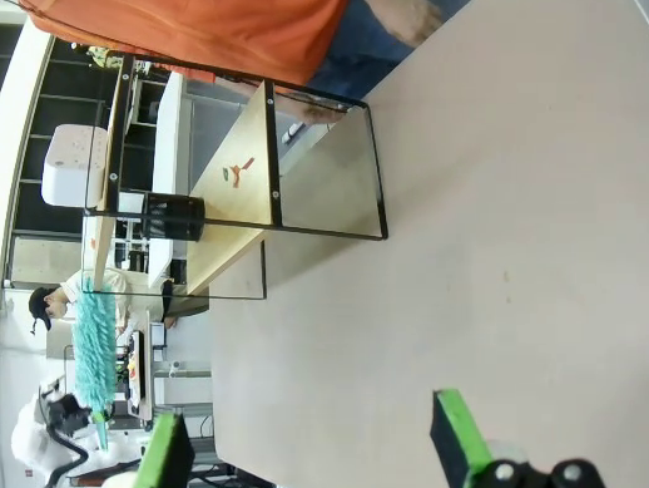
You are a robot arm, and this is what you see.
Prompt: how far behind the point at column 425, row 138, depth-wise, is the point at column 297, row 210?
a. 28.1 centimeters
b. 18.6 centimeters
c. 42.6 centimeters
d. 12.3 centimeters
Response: a

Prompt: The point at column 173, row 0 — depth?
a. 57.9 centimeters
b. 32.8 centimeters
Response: a

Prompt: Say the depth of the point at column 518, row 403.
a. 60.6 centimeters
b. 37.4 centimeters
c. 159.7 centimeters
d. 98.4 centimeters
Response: b

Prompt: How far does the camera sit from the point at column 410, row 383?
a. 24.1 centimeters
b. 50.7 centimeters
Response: b

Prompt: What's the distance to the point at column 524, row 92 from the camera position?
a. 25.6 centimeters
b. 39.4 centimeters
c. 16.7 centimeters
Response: b

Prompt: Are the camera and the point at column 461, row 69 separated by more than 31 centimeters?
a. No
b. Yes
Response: b

